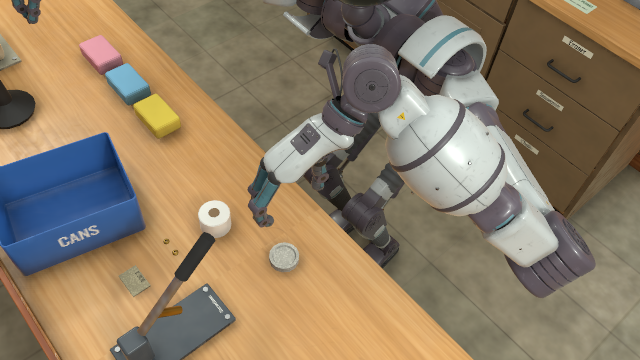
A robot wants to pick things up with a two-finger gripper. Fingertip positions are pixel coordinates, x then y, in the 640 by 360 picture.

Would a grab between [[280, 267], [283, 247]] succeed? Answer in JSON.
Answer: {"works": false, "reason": "too_narrow"}

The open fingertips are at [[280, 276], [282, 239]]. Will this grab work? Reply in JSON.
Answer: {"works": true}

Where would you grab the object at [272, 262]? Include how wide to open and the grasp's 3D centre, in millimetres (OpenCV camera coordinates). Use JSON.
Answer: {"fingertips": [[264, 257], [303, 257]], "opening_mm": 84, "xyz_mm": [-76, 165, 1251]}

